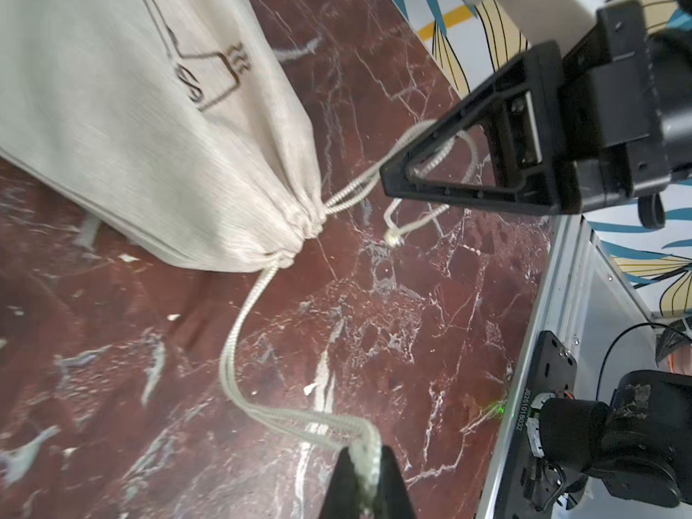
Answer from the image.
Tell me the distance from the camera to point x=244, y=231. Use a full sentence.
Point x=244, y=231 sits 18.9 centimeters from the camera.
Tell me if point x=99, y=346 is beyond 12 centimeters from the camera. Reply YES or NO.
YES.
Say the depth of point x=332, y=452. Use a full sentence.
The depth of point x=332, y=452 is 26.1 centimeters.
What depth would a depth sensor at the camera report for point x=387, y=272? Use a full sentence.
The image puts point x=387, y=272 at a depth of 31.8 centimeters.
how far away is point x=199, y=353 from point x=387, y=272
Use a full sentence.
The segment joining point x=387, y=272 and point x=199, y=353 has a length of 16.1 centimeters.
